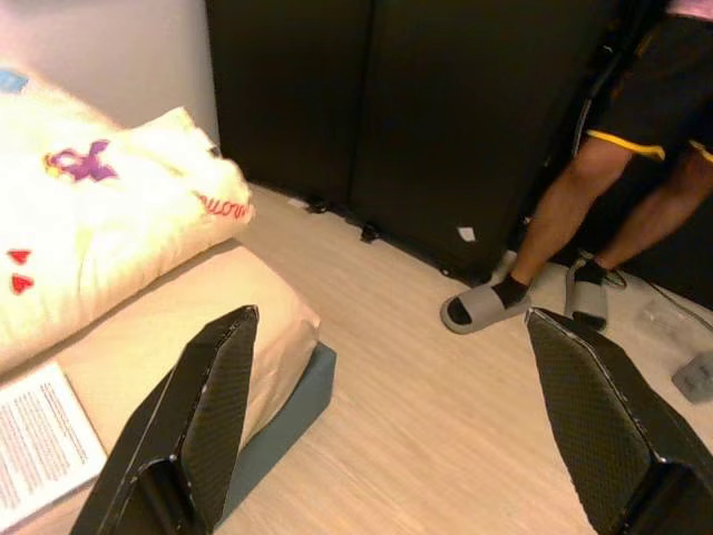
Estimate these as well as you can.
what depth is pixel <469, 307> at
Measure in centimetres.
114.3 centimetres.
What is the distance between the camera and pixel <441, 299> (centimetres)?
122.7 centimetres.
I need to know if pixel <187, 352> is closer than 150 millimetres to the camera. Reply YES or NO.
YES.
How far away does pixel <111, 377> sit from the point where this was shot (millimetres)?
510 millimetres.
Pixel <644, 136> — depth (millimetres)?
845 millimetres.
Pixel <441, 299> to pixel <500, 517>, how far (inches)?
21.3 inches.
